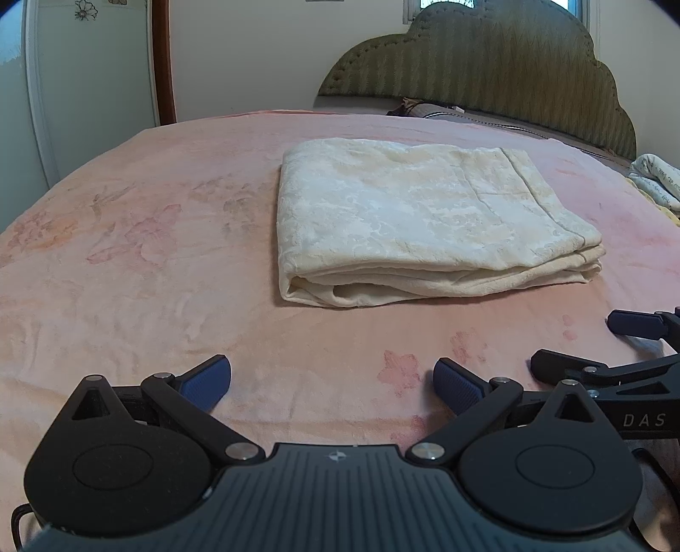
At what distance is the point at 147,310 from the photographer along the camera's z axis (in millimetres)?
185

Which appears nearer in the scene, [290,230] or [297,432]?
[297,432]

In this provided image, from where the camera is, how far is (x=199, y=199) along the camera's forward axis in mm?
312

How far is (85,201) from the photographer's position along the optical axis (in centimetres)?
30.9

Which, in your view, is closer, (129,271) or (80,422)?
(80,422)

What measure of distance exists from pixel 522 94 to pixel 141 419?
1.98 metres

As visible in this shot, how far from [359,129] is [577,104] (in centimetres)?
177.9

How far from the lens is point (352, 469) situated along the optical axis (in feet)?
0.19

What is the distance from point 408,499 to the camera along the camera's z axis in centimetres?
4.8

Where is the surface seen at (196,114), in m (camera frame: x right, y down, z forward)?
(-0.765, -0.944, 1.445)

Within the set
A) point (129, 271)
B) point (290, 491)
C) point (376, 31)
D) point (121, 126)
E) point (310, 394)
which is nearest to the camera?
point (290, 491)

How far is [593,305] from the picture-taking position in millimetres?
207

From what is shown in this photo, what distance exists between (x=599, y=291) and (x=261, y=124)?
653 millimetres

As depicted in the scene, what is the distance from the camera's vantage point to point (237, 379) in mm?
153

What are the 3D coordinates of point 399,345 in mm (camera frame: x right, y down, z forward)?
(36, 33, 175)

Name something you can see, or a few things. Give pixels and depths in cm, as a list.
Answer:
- pink floral bedspread (127,263): 22.2 cm
- pillow (446,113): 116.8 cm

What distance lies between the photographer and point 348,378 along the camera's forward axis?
0.516 ft
